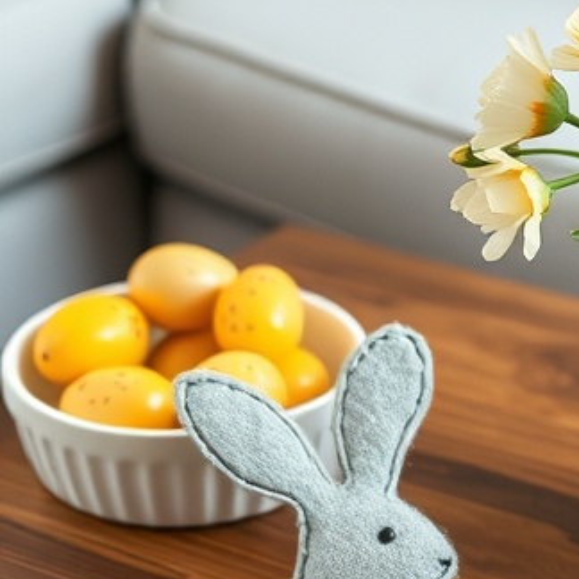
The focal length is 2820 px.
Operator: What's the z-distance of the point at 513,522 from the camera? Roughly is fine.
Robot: 918 mm.
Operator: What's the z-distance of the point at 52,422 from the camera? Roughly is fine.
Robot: 894 mm.
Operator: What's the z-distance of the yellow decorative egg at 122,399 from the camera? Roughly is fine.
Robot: 903 mm.
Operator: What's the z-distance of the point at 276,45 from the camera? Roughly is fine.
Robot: 1307 mm.
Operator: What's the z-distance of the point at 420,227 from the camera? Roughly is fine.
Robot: 1256 mm.
